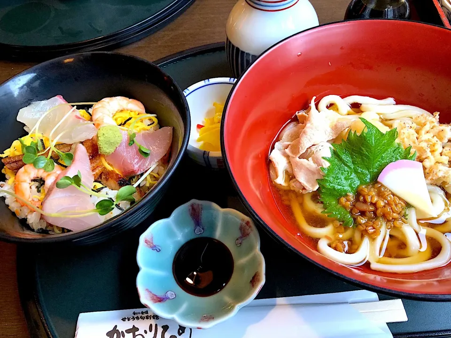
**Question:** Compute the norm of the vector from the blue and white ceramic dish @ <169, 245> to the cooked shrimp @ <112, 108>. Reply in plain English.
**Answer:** ~13.2 cm

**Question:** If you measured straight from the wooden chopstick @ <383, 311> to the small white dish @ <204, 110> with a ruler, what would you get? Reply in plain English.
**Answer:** The distance is about 22.3 cm.

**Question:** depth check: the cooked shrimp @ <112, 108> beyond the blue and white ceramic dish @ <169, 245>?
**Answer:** yes

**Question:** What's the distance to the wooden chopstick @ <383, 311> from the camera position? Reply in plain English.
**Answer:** Roughly 29.4 cm from the viewpoint.

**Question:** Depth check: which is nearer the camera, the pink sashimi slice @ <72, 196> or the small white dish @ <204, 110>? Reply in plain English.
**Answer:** Going with the pink sashimi slice.

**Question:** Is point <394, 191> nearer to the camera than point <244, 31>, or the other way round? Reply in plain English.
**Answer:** Point <394, 191>, it seems.

